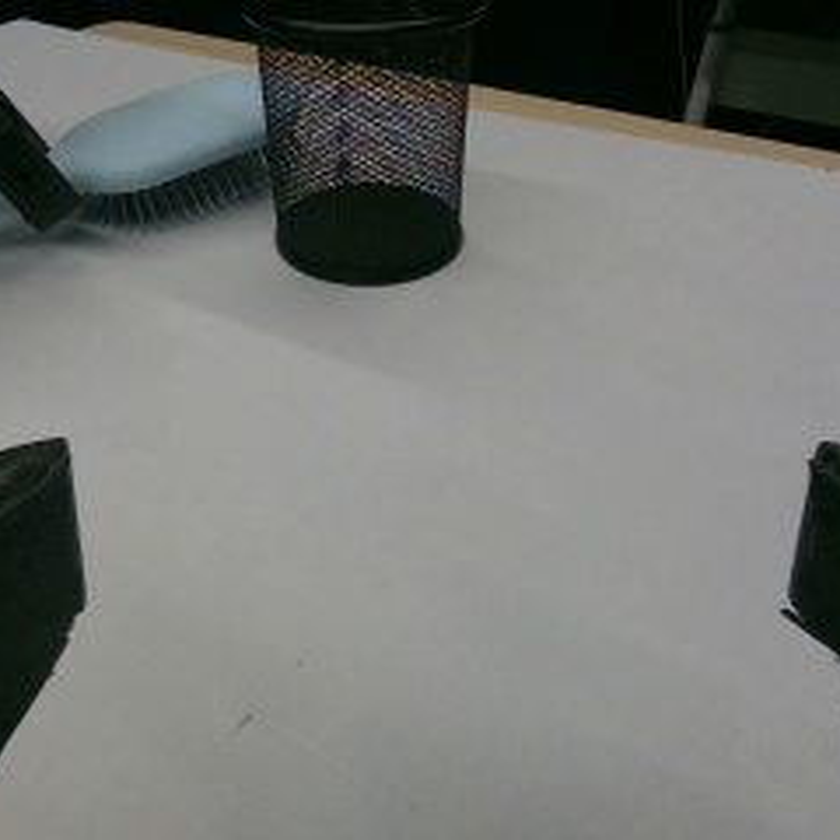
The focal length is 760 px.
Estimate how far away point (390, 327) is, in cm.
29.1
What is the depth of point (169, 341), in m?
0.286
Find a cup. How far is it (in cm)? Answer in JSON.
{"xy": [365, 61], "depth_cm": 25.4}
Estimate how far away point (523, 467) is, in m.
0.236
